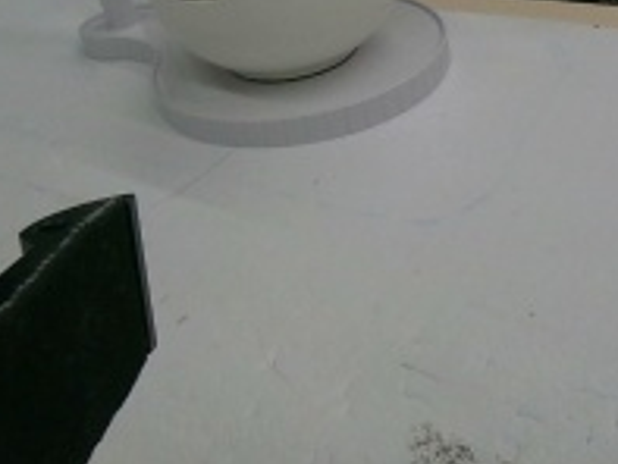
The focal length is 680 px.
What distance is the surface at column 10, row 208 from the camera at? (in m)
It's roughly 0.333 meters from the lens.
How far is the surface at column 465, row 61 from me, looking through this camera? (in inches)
Somewhere near 14.6 inches.
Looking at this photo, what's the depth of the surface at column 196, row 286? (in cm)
Maybe 26.6 centimeters.
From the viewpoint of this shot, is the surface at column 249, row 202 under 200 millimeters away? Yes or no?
No.
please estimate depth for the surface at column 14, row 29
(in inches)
I'd estimate 20.9 inches.
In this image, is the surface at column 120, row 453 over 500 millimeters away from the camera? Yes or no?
No.
